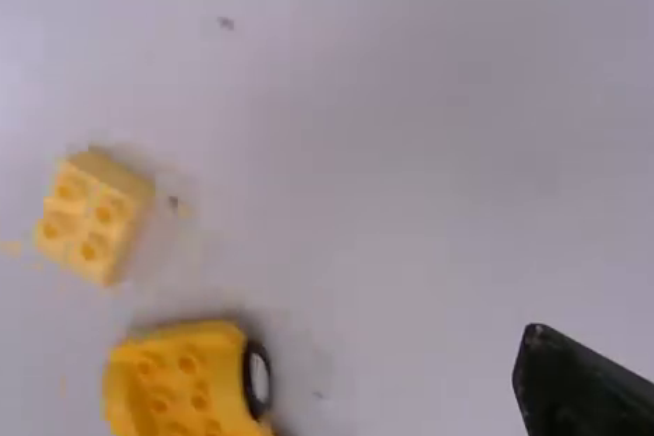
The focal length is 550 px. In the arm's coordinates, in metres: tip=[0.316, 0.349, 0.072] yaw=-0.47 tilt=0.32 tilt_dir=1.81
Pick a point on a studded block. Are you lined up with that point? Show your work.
Studded block: pixel (93, 216)
Where the gripper would land: (314, 197)
Error right in the picture ≈ -0.074 m
Error up in the picture ≈ -0.005 m
Picture right, in the arm's axes = (cos(yaw), sin(yaw)) = (cos(-0.47), sin(-0.47)) = (0.892, -0.453)
Picture up, in the arm's axes = (-sin(yaw), cos(yaw)) = (0.453, 0.892)
Move = error right * picture right + error up * picture up = -0.074 * (0.892, -0.453) + (-0.005) * (0.453, 0.892) = (-0.068, 0.029) m
Goal = tip + move = (0.316, 0.349) + (-0.068, 0.029) = (0.248, 0.378) m
Distance to move = sqrt((-0.068)^2 + 0.029^2) = 0.074 m
Lined up (within 0.02 m)? 0.074 >= 0.02, so no
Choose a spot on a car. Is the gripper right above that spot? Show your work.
Car: pixel (193, 404)
Where the gripper would land: (314, 197)
Error right in the picture ≈ -0.040 m
Error up in the picture ≈ -0.074 m
Picture right, in the arm's axes = (cos(yaw), sin(yaw)) = (cos(-0.47), sin(-0.47)) = (0.892, -0.453)
Picture up, in the arm's axes = (-sin(yaw), cos(yaw)) = (0.453, 0.892)
Move = error right * picture right + error up * picture up = -0.040 * (0.892, -0.453) + (-0.074) * (0.453, 0.892) = (-0.069, -0.048) m
Goal = tip + move = (0.316, 0.349) + (-0.069, -0.048) = (0.247, 0.301) m
Distance to move = sqrt((-0.069)^2 + (-0.048)^2) = 0.084 m
Lined up (within 0.02 m)? 0.084 >= 0.02, so no
